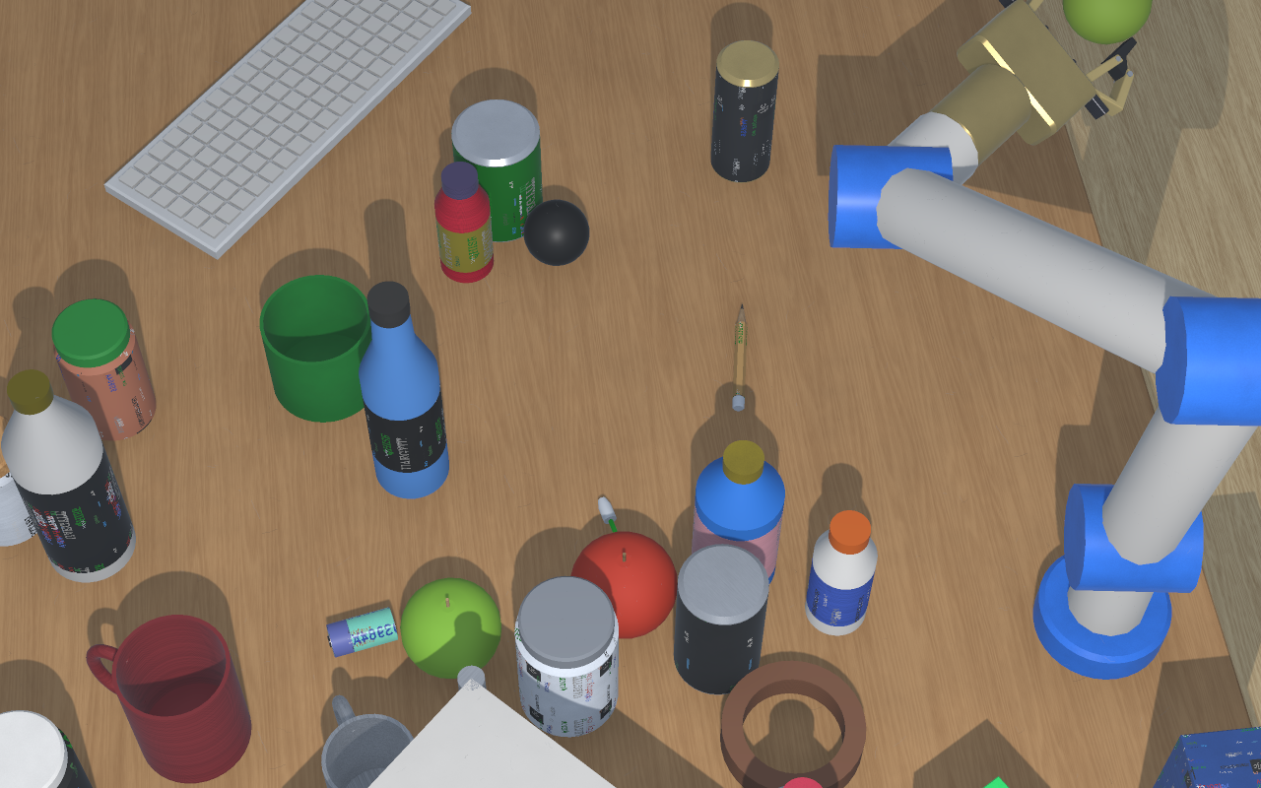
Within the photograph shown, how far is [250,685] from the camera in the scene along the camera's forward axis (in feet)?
5.30

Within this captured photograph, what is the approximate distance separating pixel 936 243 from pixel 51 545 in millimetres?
704

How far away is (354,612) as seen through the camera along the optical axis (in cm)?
165.2

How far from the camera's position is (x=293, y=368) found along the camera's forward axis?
5.543 feet

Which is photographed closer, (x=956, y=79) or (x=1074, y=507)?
(x=1074, y=507)

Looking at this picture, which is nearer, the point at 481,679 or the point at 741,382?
the point at 481,679

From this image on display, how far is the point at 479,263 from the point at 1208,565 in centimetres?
100.5

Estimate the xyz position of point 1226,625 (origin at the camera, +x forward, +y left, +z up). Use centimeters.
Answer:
(233.7, -65.3, -25.4)

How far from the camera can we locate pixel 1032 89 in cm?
162.5

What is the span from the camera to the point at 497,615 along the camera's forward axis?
62.97 inches

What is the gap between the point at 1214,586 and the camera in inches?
93.06

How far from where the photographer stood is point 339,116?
1.92m

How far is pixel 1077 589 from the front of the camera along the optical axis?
1536 millimetres

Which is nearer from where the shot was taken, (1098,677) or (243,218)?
(1098,677)

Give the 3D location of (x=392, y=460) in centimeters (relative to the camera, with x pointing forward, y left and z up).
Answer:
(166.4, 18.6, -5.2)

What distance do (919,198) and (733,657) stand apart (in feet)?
1.18

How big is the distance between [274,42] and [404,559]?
55.5cm
